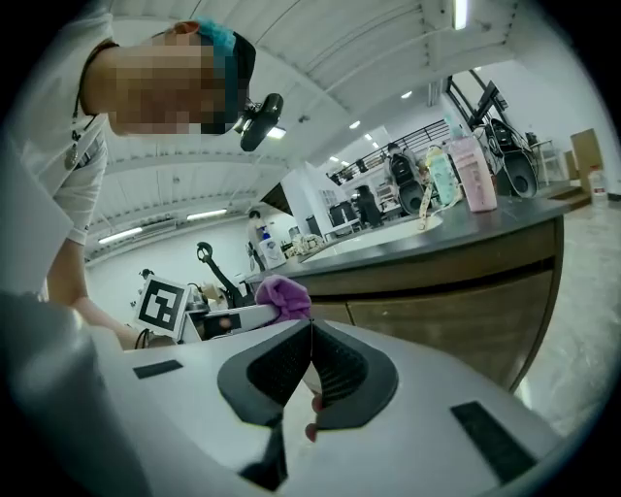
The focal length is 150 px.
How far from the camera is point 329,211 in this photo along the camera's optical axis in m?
3.645

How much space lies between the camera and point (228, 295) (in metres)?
1.269

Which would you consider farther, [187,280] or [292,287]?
[187,280]

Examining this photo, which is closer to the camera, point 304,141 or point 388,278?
point 388,278

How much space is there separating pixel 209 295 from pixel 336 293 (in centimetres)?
475.6

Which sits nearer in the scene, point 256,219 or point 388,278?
point 388,278

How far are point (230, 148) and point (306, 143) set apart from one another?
65.89 inches

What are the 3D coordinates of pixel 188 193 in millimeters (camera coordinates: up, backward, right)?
(1258, -2766, -2926)

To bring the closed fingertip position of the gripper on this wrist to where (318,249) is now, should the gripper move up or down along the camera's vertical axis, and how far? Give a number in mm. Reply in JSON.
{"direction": "up", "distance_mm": 40}

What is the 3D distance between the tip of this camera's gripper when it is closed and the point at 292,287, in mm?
104

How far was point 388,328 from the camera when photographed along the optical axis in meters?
0.243

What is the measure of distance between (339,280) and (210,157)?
301.6 cm

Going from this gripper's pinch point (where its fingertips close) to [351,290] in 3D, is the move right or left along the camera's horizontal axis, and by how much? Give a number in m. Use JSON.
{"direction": "right", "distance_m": 0.082}

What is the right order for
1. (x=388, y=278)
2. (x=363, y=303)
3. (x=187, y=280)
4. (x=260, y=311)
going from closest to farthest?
(x=260, y=311) < (x=388, y=278) < (x=363, y=303) < (x=187, y=280)

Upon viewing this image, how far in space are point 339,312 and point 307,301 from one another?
0.126m

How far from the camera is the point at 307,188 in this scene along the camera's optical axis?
3296mm

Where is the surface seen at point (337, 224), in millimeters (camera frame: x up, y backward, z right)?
(520, -3427, 599)

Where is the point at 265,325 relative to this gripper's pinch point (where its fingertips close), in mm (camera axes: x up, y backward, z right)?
(-60, -83, -59)

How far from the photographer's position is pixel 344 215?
3106 mm

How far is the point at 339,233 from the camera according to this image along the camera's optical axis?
10.071 ft

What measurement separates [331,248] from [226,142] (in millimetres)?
2773

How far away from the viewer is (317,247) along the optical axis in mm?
590

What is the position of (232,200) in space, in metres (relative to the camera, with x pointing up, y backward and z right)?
(1.310, -3.764, -2.258)

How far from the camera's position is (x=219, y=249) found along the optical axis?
431.9cm

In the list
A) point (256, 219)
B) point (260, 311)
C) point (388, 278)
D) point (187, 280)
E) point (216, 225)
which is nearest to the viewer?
point (260, 311)

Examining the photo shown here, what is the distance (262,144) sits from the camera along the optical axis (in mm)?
2467

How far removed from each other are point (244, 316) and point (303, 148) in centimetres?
375.5
